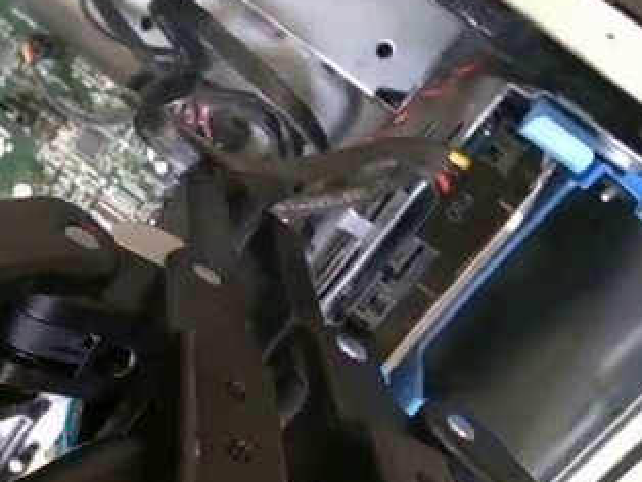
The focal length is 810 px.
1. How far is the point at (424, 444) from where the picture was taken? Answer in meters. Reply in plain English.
The point at (424, 444) sits about 0.107 m away.
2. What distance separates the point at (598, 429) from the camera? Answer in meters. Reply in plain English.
It's roughly 0.203 m from the lens.
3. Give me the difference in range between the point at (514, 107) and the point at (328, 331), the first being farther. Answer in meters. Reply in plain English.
0.061 m farther.
